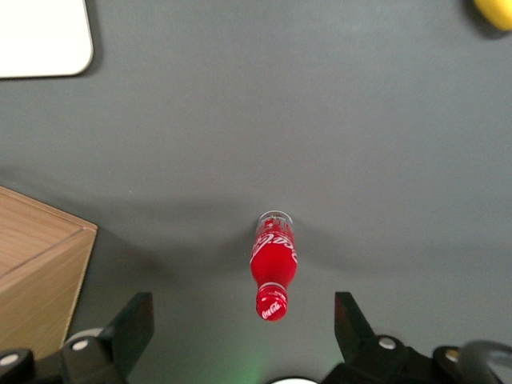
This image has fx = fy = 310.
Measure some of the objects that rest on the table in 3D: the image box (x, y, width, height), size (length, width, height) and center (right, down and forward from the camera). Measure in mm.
- red Coca-Cola bottle: [250, 211, 47, 110], [47, 35, 192], [20, 65, 350] mm

